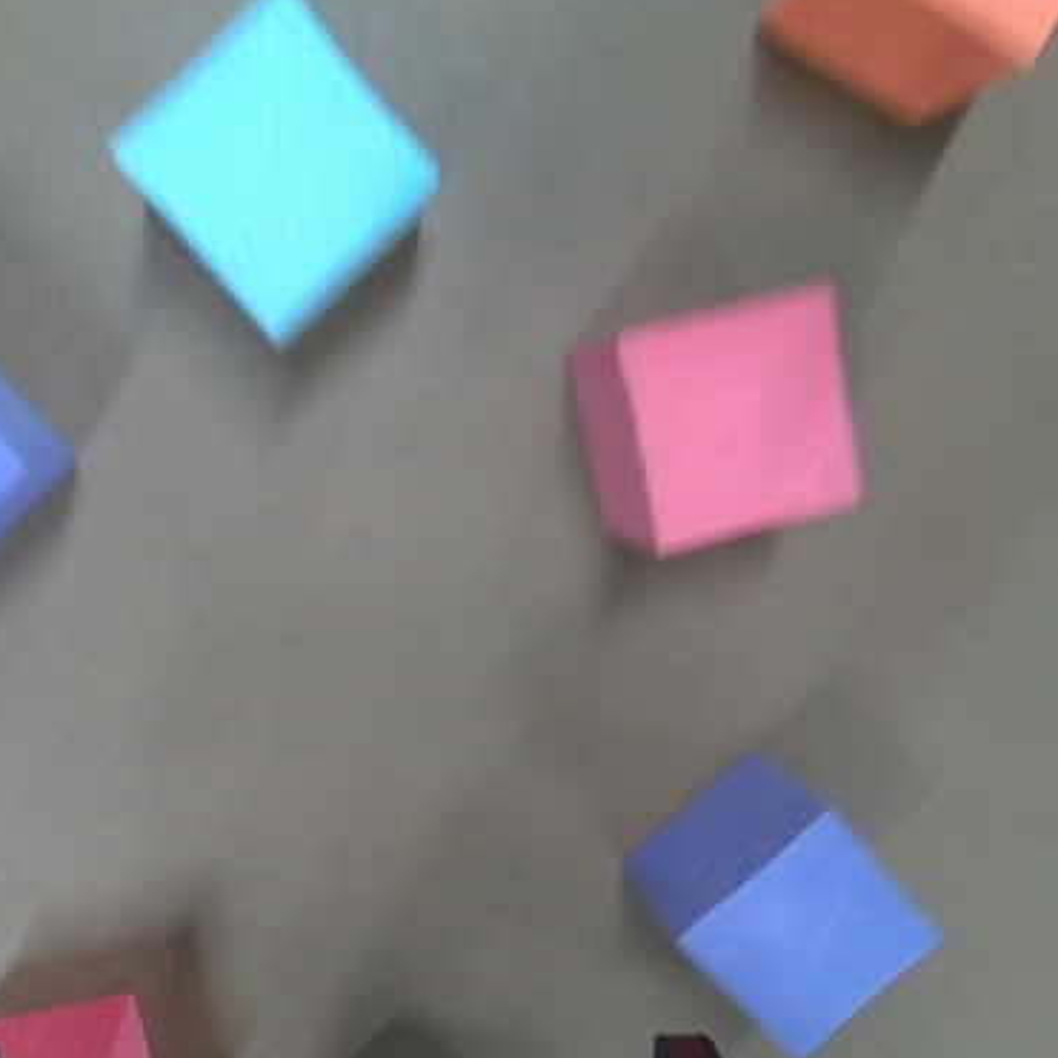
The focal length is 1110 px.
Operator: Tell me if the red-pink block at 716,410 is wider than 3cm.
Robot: Yep.
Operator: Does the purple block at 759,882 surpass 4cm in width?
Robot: Yep.
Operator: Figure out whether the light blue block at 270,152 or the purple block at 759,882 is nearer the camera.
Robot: light blue block
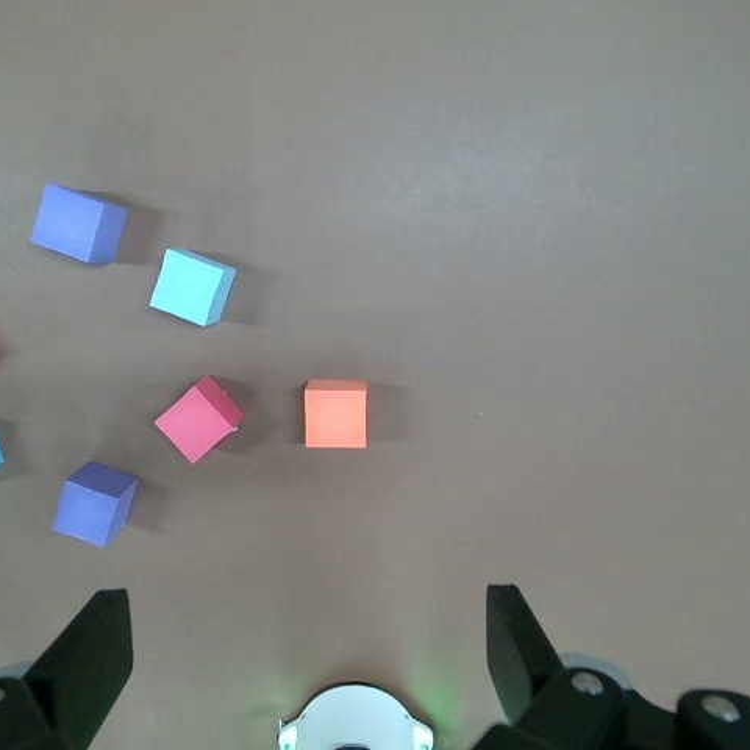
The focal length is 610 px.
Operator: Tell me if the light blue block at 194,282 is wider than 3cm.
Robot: Yep.
